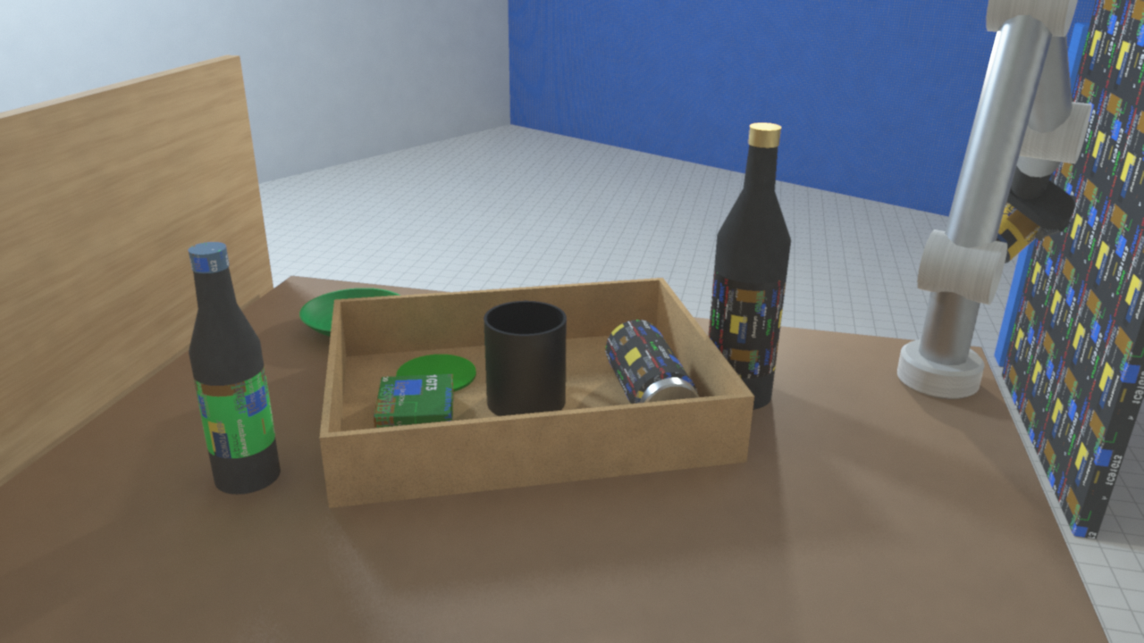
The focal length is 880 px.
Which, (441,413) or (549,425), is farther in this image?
(441,413)

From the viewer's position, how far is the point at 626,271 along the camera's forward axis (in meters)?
2.98

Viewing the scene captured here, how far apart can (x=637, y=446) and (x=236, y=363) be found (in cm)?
36.9

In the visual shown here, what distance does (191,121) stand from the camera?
1090mm

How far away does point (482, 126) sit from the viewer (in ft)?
15.84

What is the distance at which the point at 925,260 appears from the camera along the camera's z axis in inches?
37.18

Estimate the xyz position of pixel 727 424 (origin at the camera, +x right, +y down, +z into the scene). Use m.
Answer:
(0.150, 0.099, 0.841)

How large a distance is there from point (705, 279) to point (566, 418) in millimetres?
2185

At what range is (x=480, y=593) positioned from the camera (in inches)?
27.37

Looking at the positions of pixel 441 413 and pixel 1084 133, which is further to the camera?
pixel 1084 133

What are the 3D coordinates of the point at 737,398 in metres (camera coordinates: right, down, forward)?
(0.157, 0.073, 0.830)

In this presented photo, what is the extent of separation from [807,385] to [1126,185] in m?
1.08

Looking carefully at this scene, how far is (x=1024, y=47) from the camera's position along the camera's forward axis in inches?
35.12

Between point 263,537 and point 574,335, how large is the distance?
0.47 metres

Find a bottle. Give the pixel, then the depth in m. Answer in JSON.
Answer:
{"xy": [230, 379], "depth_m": 0.759}

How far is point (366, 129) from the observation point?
4.24 m

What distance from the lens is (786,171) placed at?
13.013ft

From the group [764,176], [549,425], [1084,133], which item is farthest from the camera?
[1084,133]
